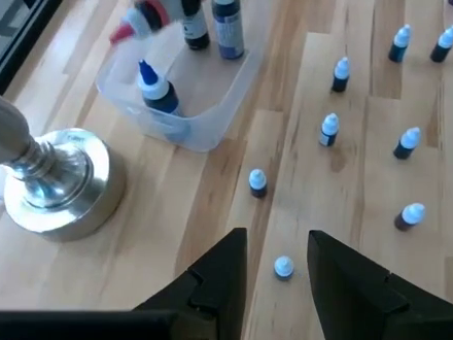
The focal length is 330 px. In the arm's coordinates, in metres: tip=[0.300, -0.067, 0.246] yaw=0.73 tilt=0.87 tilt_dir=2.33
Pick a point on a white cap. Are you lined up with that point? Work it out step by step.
White cap: pixel (413, 214)
Going straight down, the gripper lands at: (273, 333)
Offset right in the picture ≈ 0.140 m
Offset up in the picture ≈ 0.101 m
Picture right, in the arm's axes = (cos(yaw), sin(yaw)) = (cos(0.73), sin(0.73)) = (0.745, 0.667)
Picture up, in the arm's axes = (-sin(yaw), cos(yaw)) = (-0.667, 0.745)
Move = offset right · picture right + offset up · picture up = 0.140 · (0.745, 0.667) + 0.101 · (-0.667, 0.745) = (0.037, 0.169) m
Goal = tip + move = (0.300, -0.067) + (0.037, 0.169) = (0.337, 0.102) m
Distance to move = √(0.037² + 0.169²) = 0.173 m
Lined up (within 0.02 m)? 0.173 ≥ 0.02, so no
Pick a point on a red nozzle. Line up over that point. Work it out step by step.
Red nozzle: pixel (123, 32)
Going straight down, the gripper lands at: (273, 333)
Offset right in the picture ≈ -0.145 m
Offset up in the picture ≈ 0.265 m
Picture right, in the arm's axes = (cos(yaw), sin(yaw)) = (cos(0.73), sin(0.73)) = (0.745, 0.667)
Picture up, in the arm's axes = (-sin(yaw), cos(yaw)) = (-0.667, 0.745)
Move = offset right · picture right + offset up · picture up = -0.145 · (0.745, 0.667) + 0.265 · (-0.667, 0.745) = (-0.285, 0.101) m
Goal = tip + move = (0.300, -0.067) + (-0.285, 0.101) = (0.015, 0.034) m
Distance to move = √((-0.285)² + 0.101²) = 0.302 m
Lined up before the move (within 0.02 m)? 0.302 ≥ 0.02, so no
